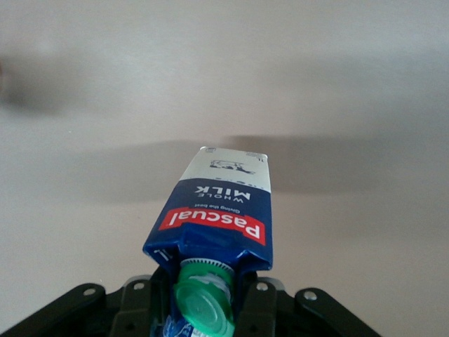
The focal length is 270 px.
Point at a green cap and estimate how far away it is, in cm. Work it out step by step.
Pixel: (203, 303)
Edges: (176, 300), (228, 298)
Apparent size = √((228 − 176)² + (300 − 298)²) = 52 px
True size ≈ 2.4 cm
Distance = focal length × true size / apparent size = 270 × 2.4 / 52 = 12.5 cm
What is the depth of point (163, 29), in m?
0.332
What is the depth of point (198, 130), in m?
0.373
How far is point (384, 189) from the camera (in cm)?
38.6
